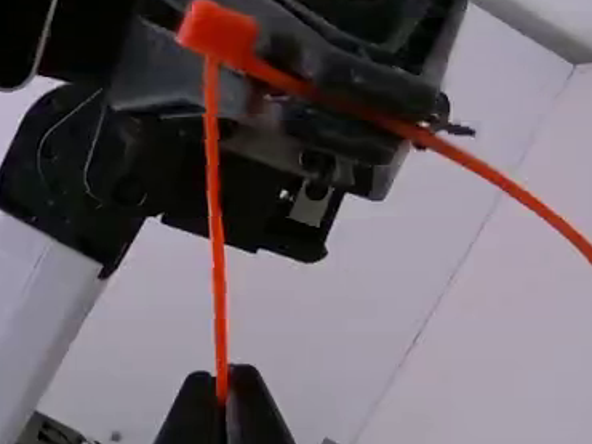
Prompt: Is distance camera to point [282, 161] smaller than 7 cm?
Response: No

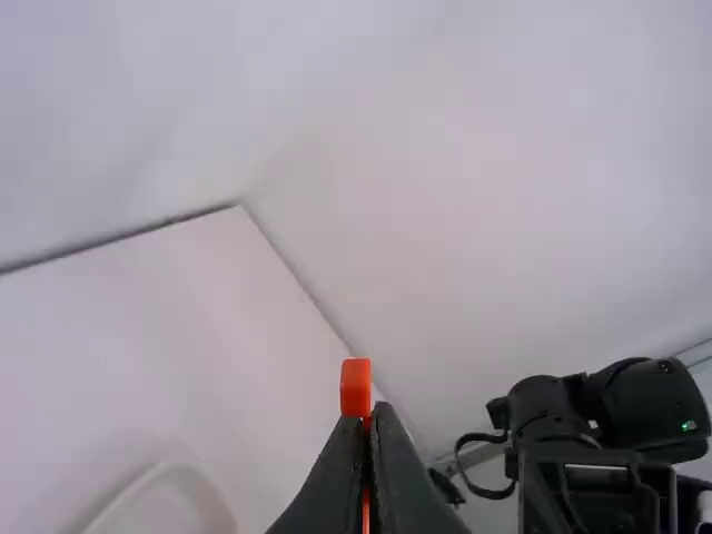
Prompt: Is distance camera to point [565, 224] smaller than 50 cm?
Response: No

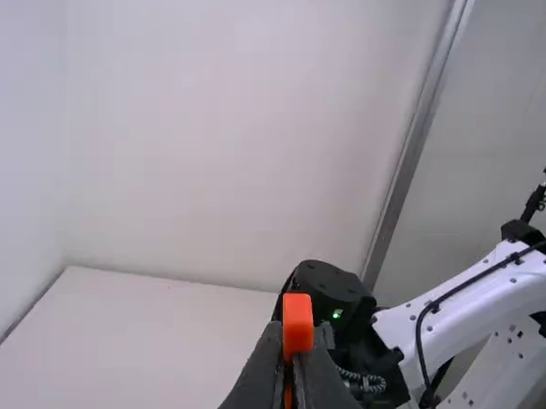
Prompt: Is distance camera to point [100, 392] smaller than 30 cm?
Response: No

